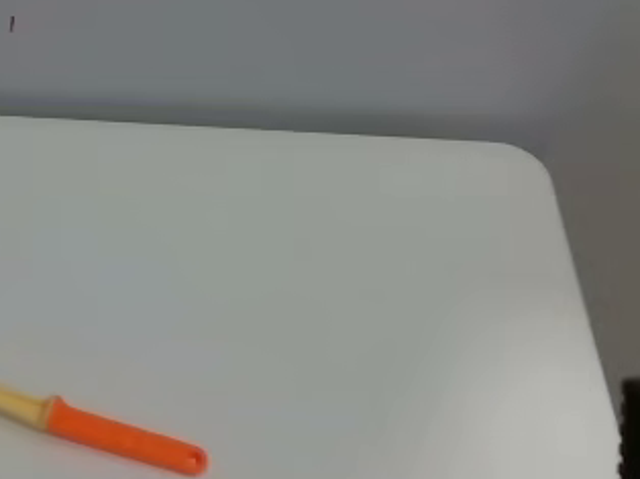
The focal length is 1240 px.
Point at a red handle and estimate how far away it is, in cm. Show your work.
Location: (72, 422)
Edge pixels: (48, 413), (204, 468)
Apparent size = √((204 - 48)² + (468 - 413)²) = 165 px
Actual size ≈ 7.8 cm
Distance = focal length × actual size / apparent size = 1240 × 7.8 / 165 = 58.6 cm
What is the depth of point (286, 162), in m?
0.741
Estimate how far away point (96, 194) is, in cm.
70.9
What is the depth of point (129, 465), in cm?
58.7
